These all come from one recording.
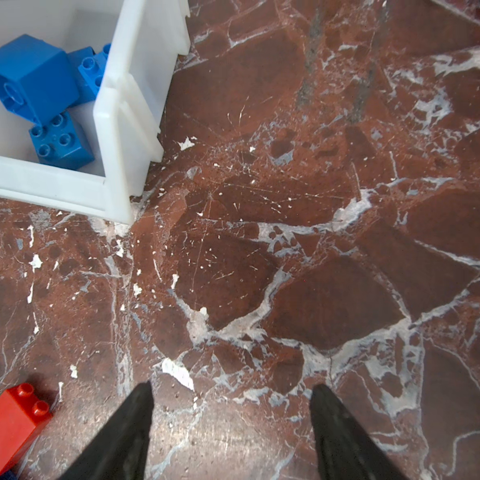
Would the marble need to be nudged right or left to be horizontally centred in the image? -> left
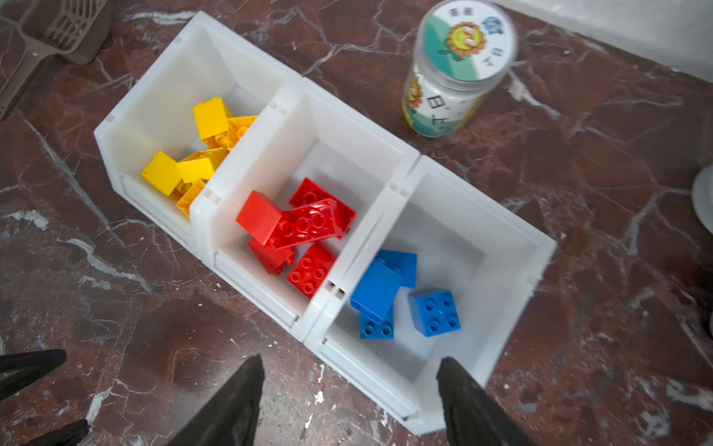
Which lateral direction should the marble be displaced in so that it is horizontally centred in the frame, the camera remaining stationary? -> left
